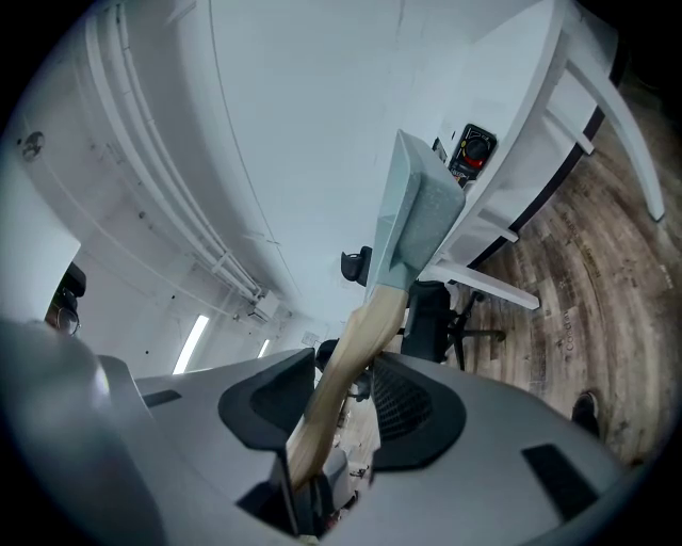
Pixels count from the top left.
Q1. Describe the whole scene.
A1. A gripper holds a tool with a wooden handle and a grey-green, scoop-like head inside a room with white walls. Black office chairs stand on a wood-look floor, and a white table or desk with white legs is at the upper right. Long bright lights and pipes can be seen on the left.

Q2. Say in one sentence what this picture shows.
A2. A fisheye view of a gripper holding a wooden-handled tool in a white-walled room with office chairs and a wood-look floor.

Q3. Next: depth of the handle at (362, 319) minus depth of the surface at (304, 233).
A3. -158.5 cm.

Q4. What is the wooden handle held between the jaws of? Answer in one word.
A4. Gripper

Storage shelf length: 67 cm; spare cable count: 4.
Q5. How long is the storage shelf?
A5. 67 cm

